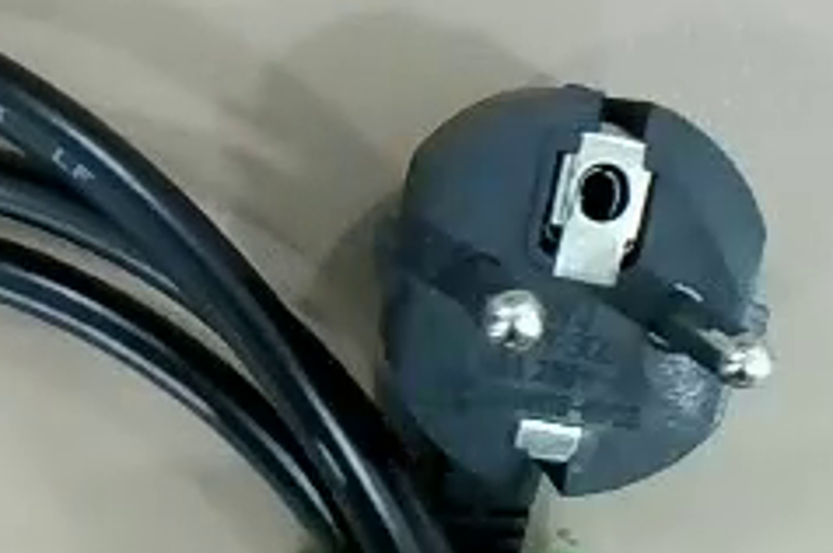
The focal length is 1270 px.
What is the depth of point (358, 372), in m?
0.144
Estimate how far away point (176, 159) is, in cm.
13.5
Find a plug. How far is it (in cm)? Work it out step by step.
Position in the image: (572, 295)
Edges: (383, 301), (761, 287)
Size in pixels = √((761 - 383)² + (301 - 287)²) = 378 px
Actual size ≈ 3.4 cm
Depth = focal length × actual size / size in pixels = 1270 × 3.4 / 378 = 11.4 cm
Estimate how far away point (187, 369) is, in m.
0.130
